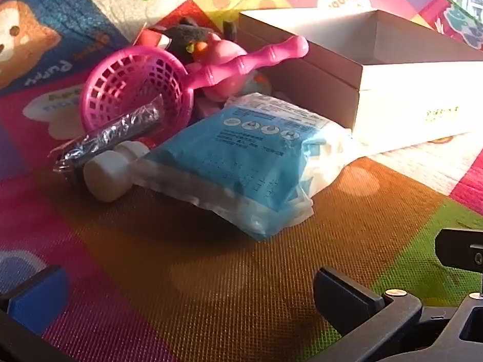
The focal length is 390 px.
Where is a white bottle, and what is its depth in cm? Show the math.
Pixel: (107, 177)
Edge pixels: (107, 151), (130, 188)
Size in the image = sqrt((130 - 107)^2 + (188 - 151)^2) = 44 px
True size: about 2.4 cm
Distance = focal length * true size / size in the image = 390 * 2.4 / 44 = 21.3 cm
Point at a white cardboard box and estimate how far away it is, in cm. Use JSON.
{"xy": [386, 77], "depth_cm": 23.2}
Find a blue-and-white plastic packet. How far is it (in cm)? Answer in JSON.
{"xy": [253, 163], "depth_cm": 17.3}
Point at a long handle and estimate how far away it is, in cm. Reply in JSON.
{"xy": [295, 47], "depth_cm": 23.8}
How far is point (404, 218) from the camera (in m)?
0.195
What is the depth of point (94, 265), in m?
0.175
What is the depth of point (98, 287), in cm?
16.2
